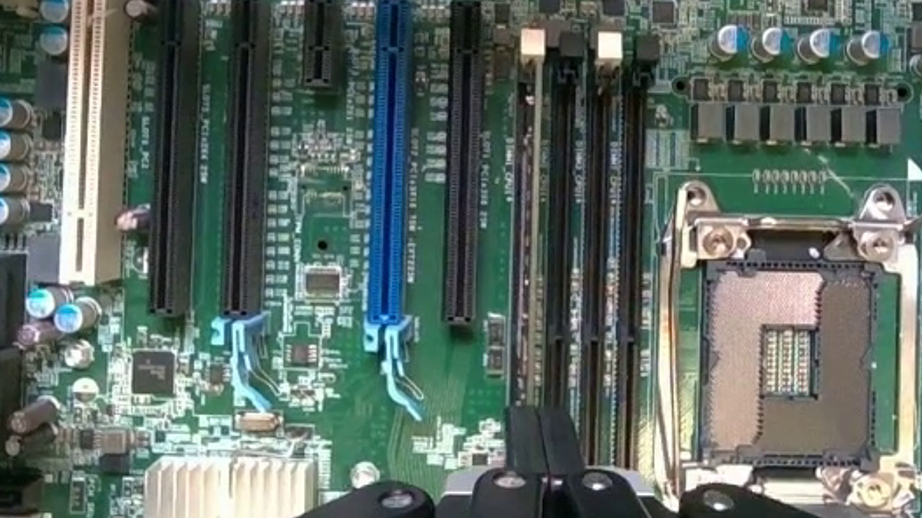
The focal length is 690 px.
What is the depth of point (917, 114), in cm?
20.2
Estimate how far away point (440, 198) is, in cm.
19.9
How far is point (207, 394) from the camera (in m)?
0.196
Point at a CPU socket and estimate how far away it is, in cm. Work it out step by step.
Location: (786, 356)
Opposite edges: (658, 343), (917, 350)
Size in the image = √((917 - 658)² + (350 - 343)²) = 259 px
True size ≈ 7.7 cm
Depth = focal length · true size / size in the image = 690 · 7.7 / 259 = 20.5 cm
